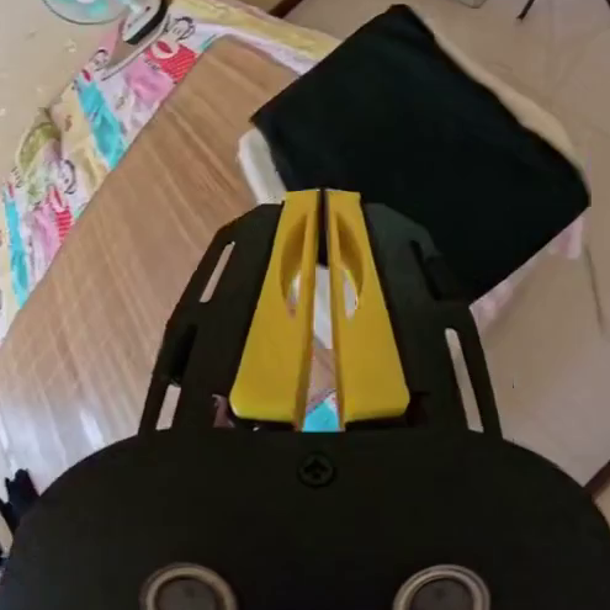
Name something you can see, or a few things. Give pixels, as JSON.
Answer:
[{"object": "flat black folded cloth", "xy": [433, 162]}]

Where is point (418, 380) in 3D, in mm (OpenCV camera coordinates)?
(23, 16, 70)

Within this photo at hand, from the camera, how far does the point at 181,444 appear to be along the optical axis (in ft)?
0.186

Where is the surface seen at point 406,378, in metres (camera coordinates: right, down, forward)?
(0.021, 0.016, 0.071)

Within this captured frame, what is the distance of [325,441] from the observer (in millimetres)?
57

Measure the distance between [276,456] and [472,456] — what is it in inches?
1.27

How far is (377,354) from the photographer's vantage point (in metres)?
0.074

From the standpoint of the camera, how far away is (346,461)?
0.055 m

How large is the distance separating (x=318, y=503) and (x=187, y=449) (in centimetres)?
2.3

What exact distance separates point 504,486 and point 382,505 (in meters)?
0.021

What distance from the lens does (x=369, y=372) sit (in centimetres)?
7.2

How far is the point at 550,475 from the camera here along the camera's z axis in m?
0.050

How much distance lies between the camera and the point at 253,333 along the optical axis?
0.078 metres

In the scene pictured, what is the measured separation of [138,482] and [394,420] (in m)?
0.048

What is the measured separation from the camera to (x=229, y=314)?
81 millimetres
